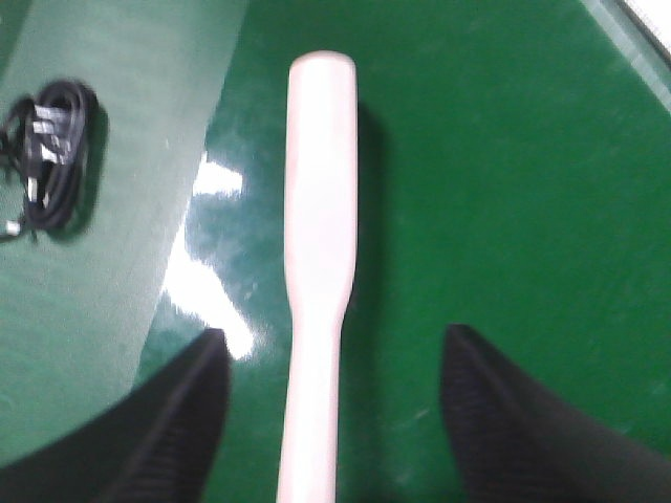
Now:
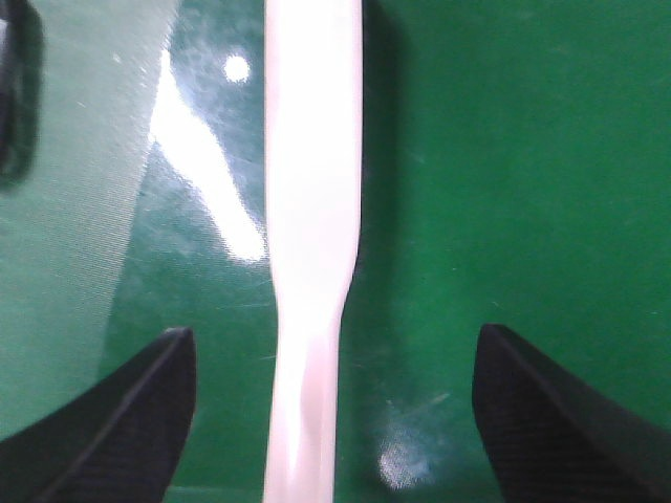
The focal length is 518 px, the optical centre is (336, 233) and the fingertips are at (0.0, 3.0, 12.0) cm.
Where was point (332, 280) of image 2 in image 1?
[335, 283]
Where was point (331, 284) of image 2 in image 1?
[333, 286]
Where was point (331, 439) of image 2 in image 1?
[334, 436]
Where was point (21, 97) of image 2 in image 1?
[86, 170]
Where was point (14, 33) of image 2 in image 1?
[87, 121]
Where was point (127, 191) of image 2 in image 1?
[165, 244]
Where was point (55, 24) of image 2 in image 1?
[118, 117]
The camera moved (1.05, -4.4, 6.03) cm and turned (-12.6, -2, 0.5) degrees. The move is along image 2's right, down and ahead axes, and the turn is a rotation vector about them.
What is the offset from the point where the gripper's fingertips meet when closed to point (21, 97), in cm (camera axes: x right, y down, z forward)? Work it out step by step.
Same point in image 1: (86, 170)
Lens distortion: small
With the camera's turn undone = (86, 170) rotated by (12.6, 2, -0.5) degrees = (95, 54)
Shift in x = 95 − 21 = 74 px
Pixels from centre = 95 − 336 = -241 px
Depth = (focal length × move right − pixels from centre × move ahead) ÷ shift = (518 × 1.05 − (-241) × 6.03) ÷ 74 = (543.9 − (-1453.23)) ÷ 74 = 1997.13 ÷ 74 = 27.0 cm
Right of the camera ≈ -16.3 cm
Down from the camera ≈ -7.0 cm
From the fingertips = (right, down, depth) − fingertips = (-16.3, -7.0, 27.0) − (0.0, 3.0, 12.0) = (-16.3, -10.0, 15.0) cm
If I closed now, would that point be between the fingertips? no
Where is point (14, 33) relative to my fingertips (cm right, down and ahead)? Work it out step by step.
Same point in image 1: (87, 121)
Lens distortion: small
With the camera's turn undone = (87, 121) rotated by (12.6, 2, -0.5) degrees = (90, -1)
Shift in x = 90 − 14 = 76 px
Pixels from centre = 90 − 336 = -246 px
Depth = (focal length × move right − pixels from centre × move ahead) ÷ shift = (518 × 1.05 − (-246) × 6.03) ÷ 76 = (543.9 − (-1483.38)) ÷ 76 = 2027.28 ÷ 76 = 26.7 cm
Right of the camera = (x − centre x) × depth ÷ focal length = (14 − 336) × 26.7 ÷ 518 = -16.6 cm
Down from the camera = (y − centre y) × depth ÷ focal length = (33 − 233) × 26.7 ÷ 518 = -10.3 cm
From the fingertips = (right, down, depth) − fingertips = (-16.6, -10.3, 26.7) − (0.0, 3.0, 12.0) = (-16.6, -13.3, 14.7) cm
If I closed now, would that point be between the fingertips? no
